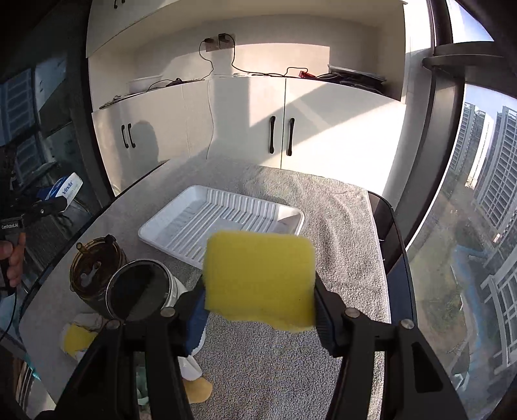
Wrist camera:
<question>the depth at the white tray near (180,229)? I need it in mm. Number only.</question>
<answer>381</answer>
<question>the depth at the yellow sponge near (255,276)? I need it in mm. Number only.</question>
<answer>98</answer>
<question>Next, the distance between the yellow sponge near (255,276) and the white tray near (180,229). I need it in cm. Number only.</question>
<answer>32.4</answer>
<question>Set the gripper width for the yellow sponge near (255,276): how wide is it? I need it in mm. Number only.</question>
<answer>58</answer>
